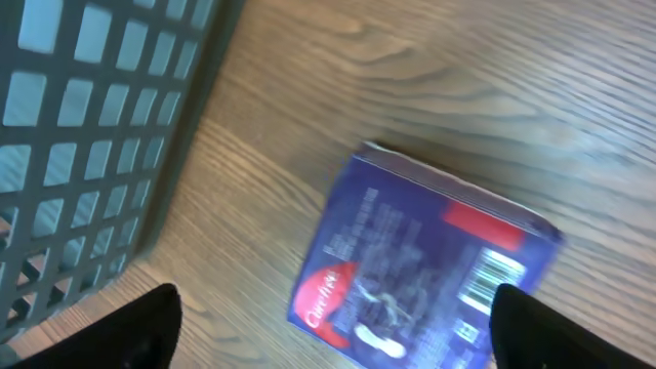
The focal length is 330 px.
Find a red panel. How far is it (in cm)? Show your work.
Location: (482, 226)
Edge pixels: (447, 209), (521, 243)
Size in pixels = √((521 − 447)² + (243 − 209)²) = 81 px
Physical size ≈ 3.9 cm
Depth = focal length × physical size / size in pixels = 330 × 3.9 / 81 = 15.9 cm
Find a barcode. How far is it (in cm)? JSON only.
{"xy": [492, 277], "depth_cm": 17.1}
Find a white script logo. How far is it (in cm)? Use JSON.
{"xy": [323, 297], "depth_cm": 20.8}
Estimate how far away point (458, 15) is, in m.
0.213
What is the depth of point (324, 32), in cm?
24.4
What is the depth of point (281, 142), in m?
0.268
